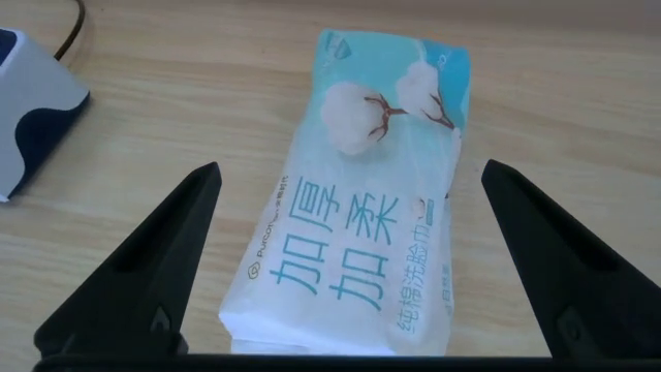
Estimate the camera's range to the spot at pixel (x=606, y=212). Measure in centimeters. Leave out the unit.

22.6

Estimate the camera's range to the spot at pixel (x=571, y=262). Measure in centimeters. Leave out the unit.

7.8

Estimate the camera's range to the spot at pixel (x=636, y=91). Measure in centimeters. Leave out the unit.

26.9

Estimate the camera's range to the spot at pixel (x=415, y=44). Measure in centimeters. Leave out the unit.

22.7

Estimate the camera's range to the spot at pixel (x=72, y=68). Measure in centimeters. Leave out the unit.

30.9

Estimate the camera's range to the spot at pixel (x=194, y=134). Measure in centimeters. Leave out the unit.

27.1

